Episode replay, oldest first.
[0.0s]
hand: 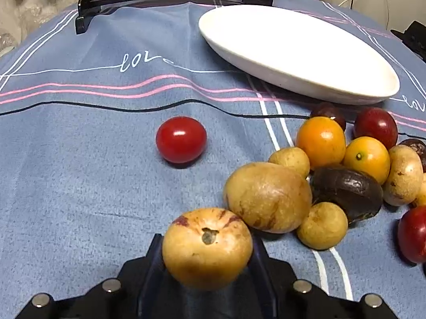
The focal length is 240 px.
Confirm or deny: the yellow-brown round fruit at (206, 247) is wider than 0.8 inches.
Yes
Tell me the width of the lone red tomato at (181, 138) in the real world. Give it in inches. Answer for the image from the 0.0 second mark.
1.3 inches
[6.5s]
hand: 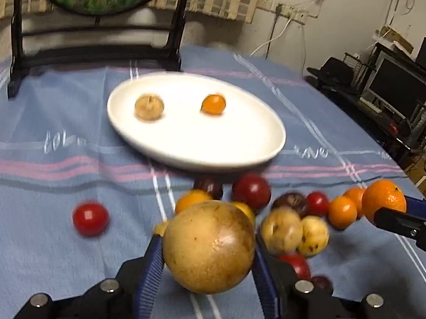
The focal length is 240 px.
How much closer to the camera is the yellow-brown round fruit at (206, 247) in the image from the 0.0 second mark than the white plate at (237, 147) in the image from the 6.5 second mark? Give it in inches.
9.3 inches
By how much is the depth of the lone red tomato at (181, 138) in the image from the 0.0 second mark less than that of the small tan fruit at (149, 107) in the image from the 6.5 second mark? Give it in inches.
6.7 inches
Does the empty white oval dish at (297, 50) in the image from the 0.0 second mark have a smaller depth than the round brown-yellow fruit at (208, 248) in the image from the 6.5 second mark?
No
